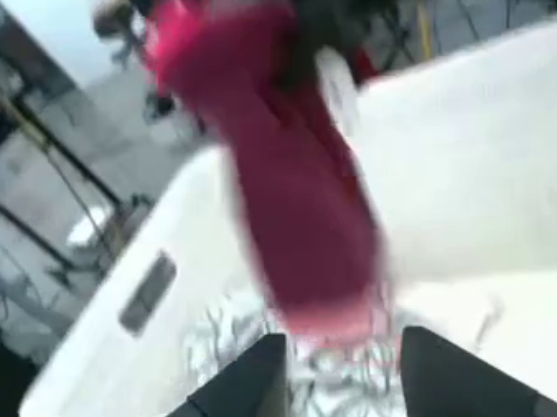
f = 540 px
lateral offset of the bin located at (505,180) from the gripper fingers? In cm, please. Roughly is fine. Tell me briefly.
That's 15 cm to the right.

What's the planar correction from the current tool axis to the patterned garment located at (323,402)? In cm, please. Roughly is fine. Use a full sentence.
The gripper should go 1 cm to the right and 18 cm down.

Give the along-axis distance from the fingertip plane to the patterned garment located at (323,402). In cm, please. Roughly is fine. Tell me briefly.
Something like 26 cm.

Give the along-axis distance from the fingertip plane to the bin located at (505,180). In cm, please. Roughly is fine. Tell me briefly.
32 cm.

